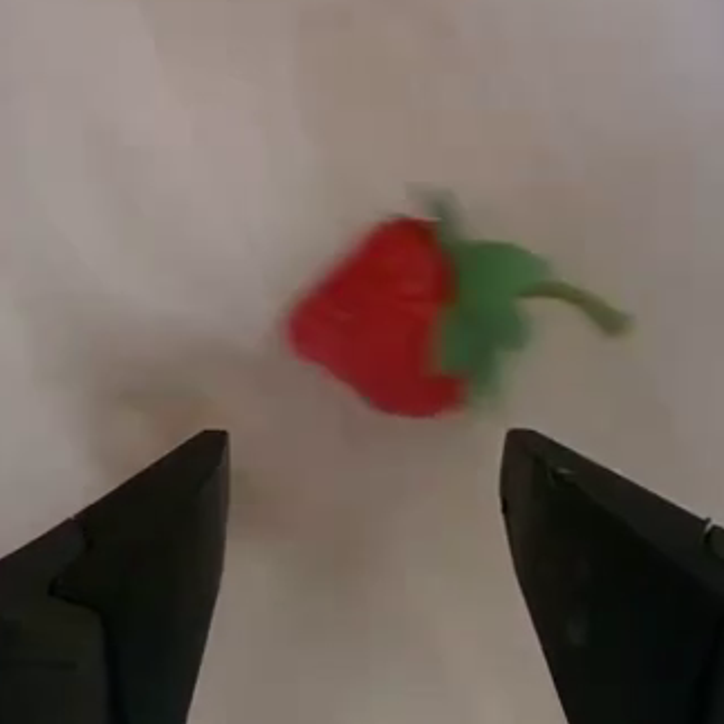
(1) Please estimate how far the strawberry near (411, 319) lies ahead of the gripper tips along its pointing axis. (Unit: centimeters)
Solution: 1.3 centimeters
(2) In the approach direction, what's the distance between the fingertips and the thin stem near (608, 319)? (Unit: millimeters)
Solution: 29 millimeters
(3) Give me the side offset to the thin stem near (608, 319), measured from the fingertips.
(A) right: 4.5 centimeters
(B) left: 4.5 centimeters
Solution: (A)
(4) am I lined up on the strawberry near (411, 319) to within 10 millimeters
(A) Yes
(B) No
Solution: (B)
